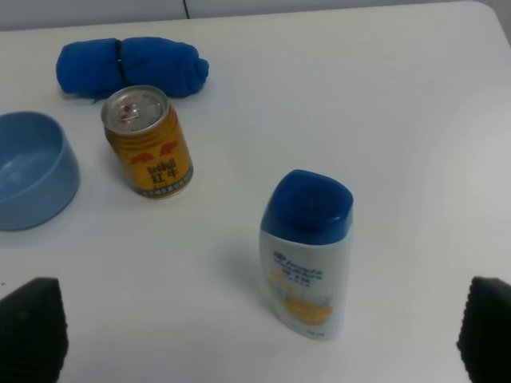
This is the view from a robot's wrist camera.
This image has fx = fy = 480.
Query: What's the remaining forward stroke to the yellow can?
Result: 31.2 cm
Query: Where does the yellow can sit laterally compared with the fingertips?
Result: 9.2 cm left
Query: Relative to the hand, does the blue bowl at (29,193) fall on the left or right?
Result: Left
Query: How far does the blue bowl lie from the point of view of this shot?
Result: 43.1 cm
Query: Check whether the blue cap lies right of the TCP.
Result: Yes
